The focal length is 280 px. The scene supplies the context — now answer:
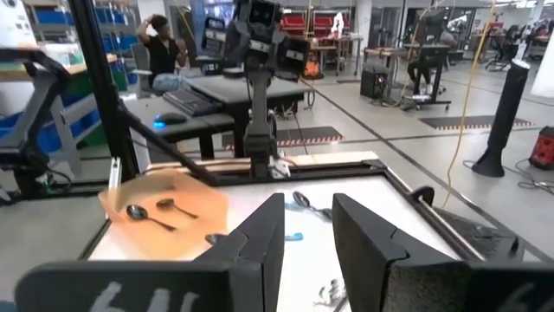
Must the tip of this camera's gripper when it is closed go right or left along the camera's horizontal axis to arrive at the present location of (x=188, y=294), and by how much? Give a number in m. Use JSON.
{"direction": "left", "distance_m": 0.022}

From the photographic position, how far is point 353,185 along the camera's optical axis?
801mm

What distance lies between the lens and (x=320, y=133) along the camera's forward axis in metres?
3.496

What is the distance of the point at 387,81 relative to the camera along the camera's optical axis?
465.5 centimetres

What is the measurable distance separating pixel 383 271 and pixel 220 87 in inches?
54.19

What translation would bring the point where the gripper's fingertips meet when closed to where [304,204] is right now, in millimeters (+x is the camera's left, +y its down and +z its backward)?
(-48, 97, -584)

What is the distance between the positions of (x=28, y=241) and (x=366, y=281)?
90.95 inches

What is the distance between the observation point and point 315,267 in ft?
1.726

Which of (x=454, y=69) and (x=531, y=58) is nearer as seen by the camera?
(x=531, y=58)

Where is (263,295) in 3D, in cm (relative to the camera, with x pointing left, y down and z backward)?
(0.4, 3.0, -6.1)

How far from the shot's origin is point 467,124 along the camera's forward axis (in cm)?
380.7

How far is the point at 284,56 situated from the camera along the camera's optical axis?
19.24 inches

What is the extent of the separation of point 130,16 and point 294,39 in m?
5.919

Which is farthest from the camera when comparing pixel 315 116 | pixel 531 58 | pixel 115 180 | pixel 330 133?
pixel 531 58

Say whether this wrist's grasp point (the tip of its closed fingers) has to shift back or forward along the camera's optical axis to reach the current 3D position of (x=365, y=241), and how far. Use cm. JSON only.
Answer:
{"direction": "back", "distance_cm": 3.8}

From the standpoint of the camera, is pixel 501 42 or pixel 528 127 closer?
pixel 528 127

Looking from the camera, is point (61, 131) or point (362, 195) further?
point (61, 131)

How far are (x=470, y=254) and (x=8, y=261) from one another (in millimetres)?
2184

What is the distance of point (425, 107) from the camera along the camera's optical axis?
444.2 centimetres

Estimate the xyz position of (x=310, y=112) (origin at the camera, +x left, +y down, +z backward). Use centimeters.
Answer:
(-45.9, -69.7, -435.0)

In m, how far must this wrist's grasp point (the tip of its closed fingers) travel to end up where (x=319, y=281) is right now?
0.441

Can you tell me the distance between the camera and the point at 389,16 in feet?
16.355

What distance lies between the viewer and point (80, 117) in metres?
2.150

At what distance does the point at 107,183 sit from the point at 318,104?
4191 millimetres

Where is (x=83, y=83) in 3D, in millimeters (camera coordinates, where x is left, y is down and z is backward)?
(1759, -657, -2474)

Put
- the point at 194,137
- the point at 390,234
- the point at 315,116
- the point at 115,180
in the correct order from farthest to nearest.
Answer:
the point at 315,116, the point at 194,137, the point at 115,180, the point at 390,234

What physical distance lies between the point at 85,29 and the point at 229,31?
1.181 feet
